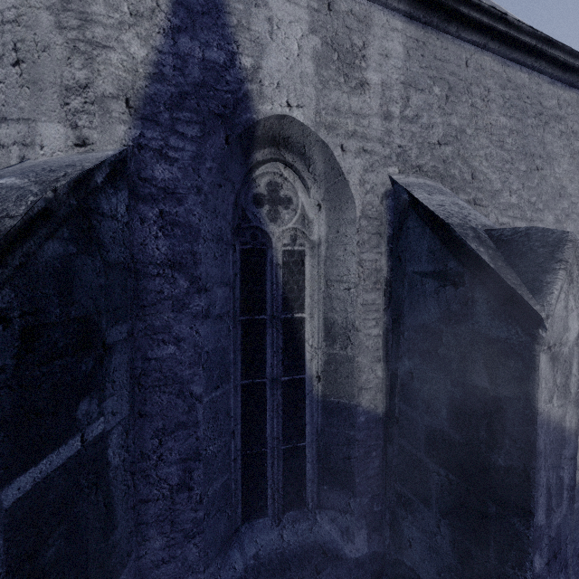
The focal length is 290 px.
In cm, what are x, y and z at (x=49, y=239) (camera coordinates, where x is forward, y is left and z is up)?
(130, 108, 23)

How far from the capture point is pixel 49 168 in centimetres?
151

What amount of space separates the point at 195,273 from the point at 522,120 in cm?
406

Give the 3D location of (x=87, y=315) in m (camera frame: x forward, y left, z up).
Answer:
(1.55, 1.08, -0.14)

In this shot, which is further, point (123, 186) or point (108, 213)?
point (123, 186)

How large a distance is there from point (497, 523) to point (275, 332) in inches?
80.9

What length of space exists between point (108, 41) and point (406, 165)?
2.49 m

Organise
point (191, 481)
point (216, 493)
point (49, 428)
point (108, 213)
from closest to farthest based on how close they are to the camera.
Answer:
point (49, 428)
point (108, 213)
point (191, 481)
point (216, 493)

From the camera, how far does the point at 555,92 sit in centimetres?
357

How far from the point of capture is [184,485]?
7.04 ft

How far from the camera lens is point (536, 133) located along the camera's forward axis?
347 centimetres

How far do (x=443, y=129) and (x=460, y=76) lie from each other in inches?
24.2

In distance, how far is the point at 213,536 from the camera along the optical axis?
2.31m

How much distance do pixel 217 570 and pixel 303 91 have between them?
397 centimetres

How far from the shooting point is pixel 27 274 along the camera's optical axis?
1.21 m

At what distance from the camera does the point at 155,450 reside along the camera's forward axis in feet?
6.76

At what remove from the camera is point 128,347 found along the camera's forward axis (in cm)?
192

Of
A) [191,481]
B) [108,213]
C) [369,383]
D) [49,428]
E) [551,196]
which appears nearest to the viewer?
[49,428]

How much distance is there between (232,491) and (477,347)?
2316mm

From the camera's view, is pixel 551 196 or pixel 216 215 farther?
pixel 551 196

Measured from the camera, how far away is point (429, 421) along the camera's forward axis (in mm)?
2416

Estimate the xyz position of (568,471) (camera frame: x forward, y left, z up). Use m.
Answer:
(1.91, -1.84, -1.20)

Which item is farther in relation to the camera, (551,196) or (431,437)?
(551,196)
